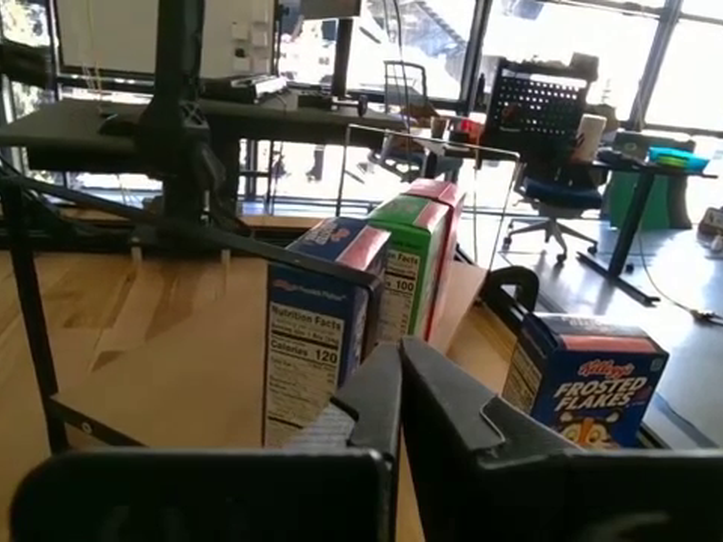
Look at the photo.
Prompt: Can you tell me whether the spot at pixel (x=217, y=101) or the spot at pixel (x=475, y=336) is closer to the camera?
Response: the spot at pixel (x=475, y=336)

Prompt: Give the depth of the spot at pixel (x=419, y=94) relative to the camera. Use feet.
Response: ~11.1 feet

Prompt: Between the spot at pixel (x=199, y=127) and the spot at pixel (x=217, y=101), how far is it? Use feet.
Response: ~1.2 feet

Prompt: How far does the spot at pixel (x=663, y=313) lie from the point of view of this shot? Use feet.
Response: ~9.0 feet

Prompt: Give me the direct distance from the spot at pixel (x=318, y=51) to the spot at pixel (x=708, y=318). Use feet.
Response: ~8.8 feet

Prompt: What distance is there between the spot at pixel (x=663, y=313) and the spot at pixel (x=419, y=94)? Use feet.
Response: ~6.7 feet

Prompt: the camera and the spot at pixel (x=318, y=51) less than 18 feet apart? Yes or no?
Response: yes

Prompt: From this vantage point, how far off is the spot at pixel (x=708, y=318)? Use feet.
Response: ~9.0 feet

